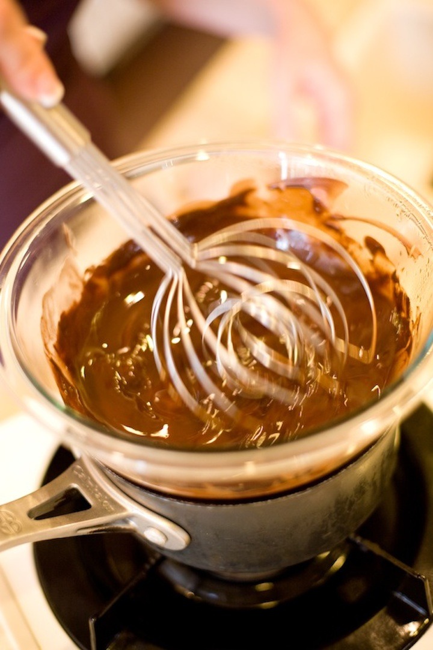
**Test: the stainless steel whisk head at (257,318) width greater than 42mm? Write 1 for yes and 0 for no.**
1

